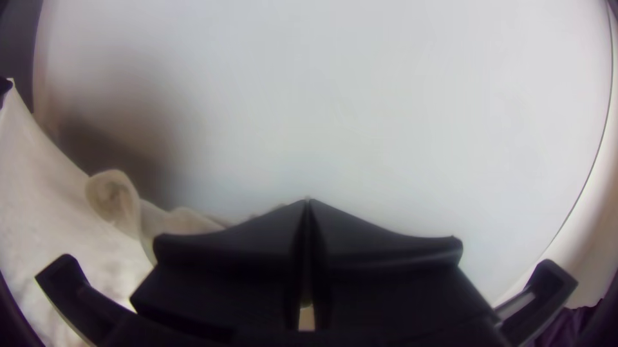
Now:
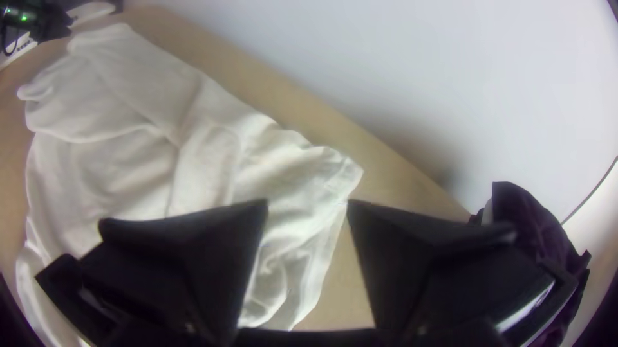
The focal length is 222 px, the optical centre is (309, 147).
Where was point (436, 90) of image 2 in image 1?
[360, 187]
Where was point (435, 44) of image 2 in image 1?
[344, 113]
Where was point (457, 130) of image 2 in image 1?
[405, 226]
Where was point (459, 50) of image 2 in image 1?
[390, 112]
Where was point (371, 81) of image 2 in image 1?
[255, 196]
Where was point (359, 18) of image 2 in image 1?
[210, 103]
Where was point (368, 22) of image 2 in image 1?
[224, 105]
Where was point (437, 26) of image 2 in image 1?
[341, 79]
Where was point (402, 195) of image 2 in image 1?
out of view
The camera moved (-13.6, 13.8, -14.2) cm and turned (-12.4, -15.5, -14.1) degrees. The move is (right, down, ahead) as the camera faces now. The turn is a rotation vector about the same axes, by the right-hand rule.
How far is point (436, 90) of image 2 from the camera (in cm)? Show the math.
Same point in image 1: (360, 187)
Lens distortion: too large to triangulate
Estimated depth ~ 40.3 cm
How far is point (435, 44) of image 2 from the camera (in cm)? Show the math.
Same point in image 1: (344, 113)
Lens distortion: too large to triangulate
Estimated depth ~ 35.3 cm
